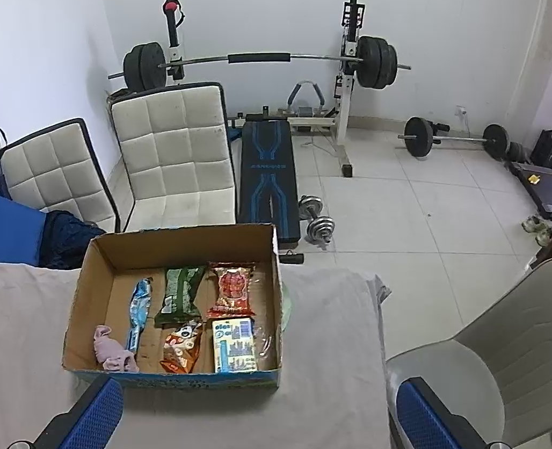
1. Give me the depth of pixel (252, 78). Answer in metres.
I'd estimate 2.000m.
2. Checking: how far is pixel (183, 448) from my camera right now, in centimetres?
Roughly 40.0cm.
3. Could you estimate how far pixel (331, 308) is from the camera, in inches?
The depth is 22.6in.
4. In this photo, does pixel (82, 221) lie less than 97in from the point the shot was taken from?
yes
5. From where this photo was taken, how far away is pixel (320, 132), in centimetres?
Its depth is about 230.5cm.
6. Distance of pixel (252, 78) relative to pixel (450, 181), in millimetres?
It comes to 1452mm.
